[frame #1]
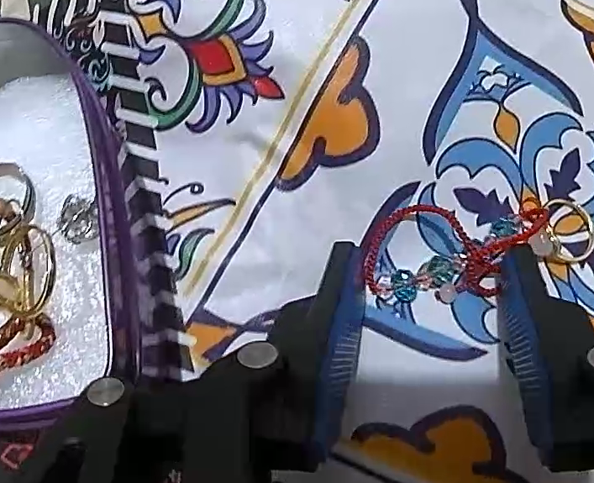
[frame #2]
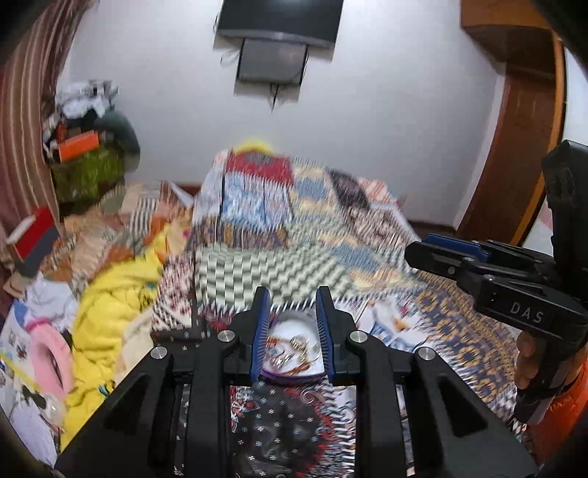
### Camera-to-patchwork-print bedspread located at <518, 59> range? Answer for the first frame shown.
12.5 cm.

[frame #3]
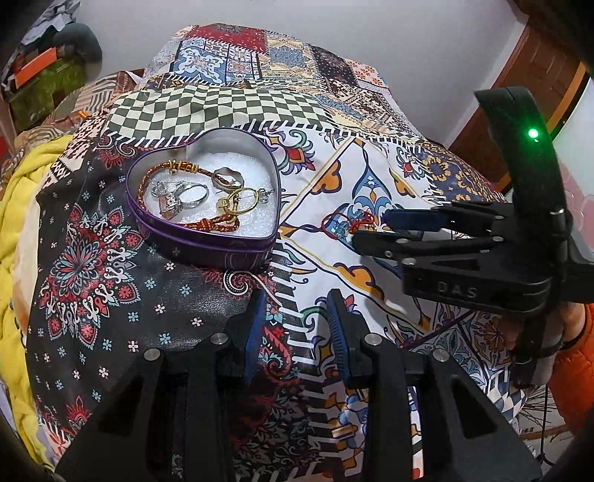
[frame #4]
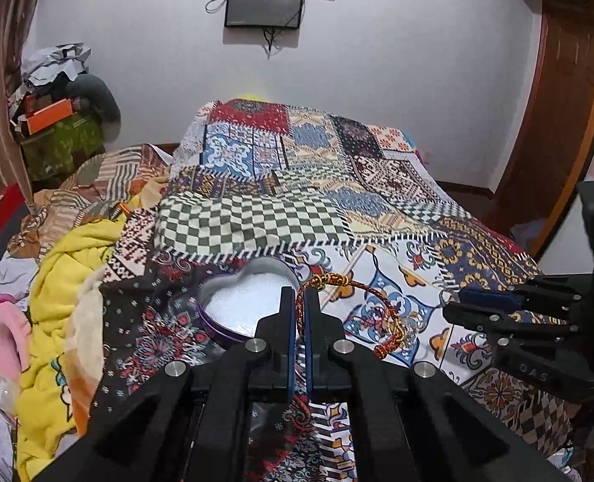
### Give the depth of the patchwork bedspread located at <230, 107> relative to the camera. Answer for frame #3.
The patchwork bedspread located at <230, 107> sits about 18.7 cm away.

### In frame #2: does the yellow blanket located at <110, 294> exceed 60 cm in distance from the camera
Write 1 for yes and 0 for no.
0

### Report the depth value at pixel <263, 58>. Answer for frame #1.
Pixel <263, 58> sits about 12.7 cm away.

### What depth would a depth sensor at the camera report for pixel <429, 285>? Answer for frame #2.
It's roughly 39.6 cm from the lens.

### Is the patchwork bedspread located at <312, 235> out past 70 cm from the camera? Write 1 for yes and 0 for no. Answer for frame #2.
0

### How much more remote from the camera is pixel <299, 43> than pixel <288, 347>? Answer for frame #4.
About 104.7 cm further away.

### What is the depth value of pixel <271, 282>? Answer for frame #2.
The camera is 34.9 cm from pixel <271, 282>.

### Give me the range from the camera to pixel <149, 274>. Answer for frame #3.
About 11.3 cm from the camera.

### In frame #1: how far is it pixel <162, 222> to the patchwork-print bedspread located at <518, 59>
Best guess: 10.5 cm.

